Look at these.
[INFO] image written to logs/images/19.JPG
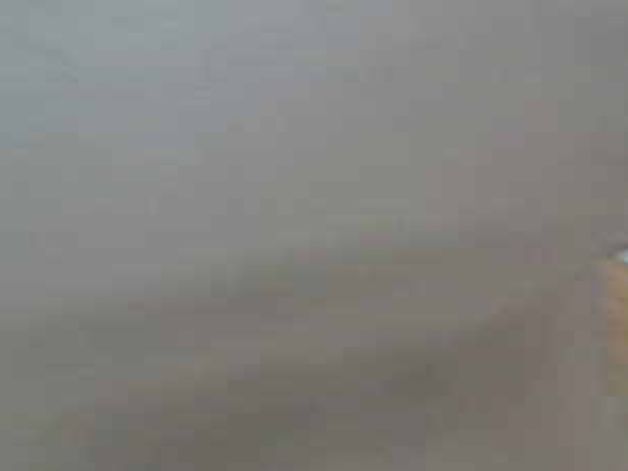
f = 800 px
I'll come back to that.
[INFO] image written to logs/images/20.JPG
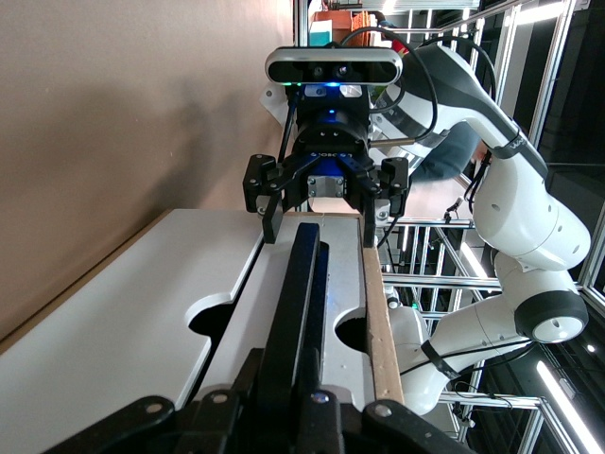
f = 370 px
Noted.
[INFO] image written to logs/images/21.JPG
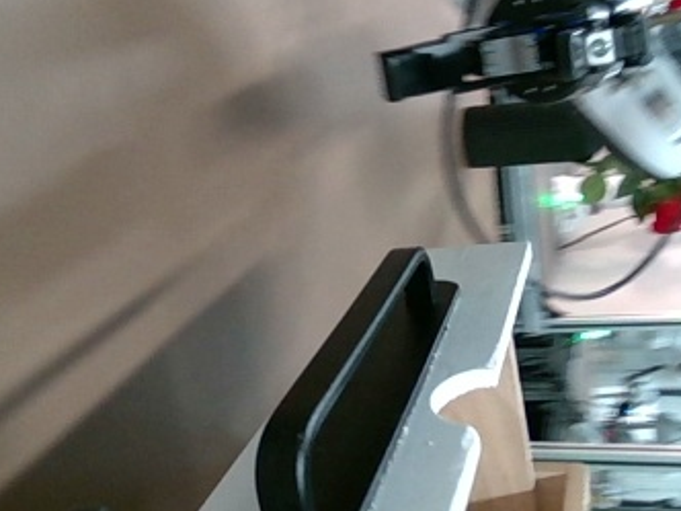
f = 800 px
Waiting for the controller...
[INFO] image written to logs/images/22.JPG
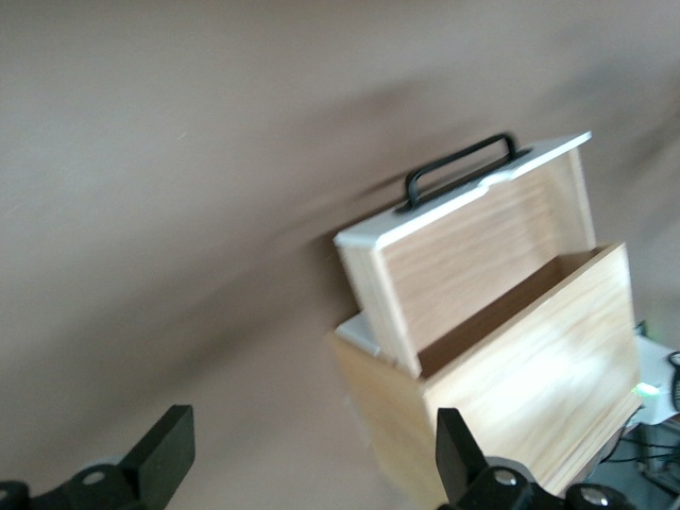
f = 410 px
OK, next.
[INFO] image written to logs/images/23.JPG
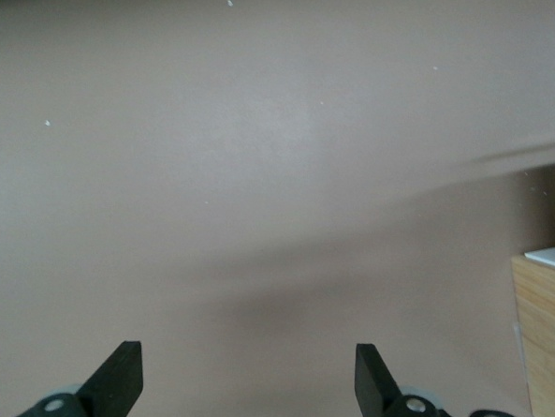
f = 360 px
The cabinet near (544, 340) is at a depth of 49.8 cm.
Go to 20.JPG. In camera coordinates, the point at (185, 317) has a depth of 21.4 cm.
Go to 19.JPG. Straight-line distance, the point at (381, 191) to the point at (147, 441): 22.9 cm.
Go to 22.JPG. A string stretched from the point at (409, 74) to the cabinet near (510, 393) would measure 42.8 cm.
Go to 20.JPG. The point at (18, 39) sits 19.9 cm from the camera.
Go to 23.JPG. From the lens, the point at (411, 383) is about 55.3 cm away.
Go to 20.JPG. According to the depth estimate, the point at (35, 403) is 16.1 cm from the camera.
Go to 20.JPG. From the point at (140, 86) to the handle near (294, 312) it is 26.6 cm.
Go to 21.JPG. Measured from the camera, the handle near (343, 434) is 22.1 cm away.
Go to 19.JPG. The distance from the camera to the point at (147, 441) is 53.8 cm.
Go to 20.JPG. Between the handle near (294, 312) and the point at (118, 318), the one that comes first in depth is the handle near (294, 312).
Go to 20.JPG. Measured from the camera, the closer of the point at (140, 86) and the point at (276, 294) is the point at (276, 294).
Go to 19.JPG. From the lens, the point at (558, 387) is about 57.0 cm away.
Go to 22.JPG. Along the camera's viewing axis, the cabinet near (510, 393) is 43.2 cm out.
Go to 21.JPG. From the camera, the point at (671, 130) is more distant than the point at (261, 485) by 28.8 cm.
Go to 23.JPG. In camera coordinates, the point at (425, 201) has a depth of 52.7 cm.
